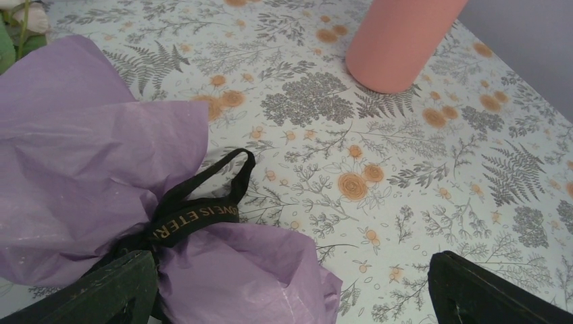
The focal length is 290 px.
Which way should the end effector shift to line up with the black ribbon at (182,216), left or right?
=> left
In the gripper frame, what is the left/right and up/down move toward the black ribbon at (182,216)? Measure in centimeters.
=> 9.1 cm left; 7.1 cm down
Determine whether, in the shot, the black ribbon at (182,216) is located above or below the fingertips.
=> above
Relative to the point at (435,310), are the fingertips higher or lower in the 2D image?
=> higher
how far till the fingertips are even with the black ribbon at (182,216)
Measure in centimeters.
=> 12.6 cm
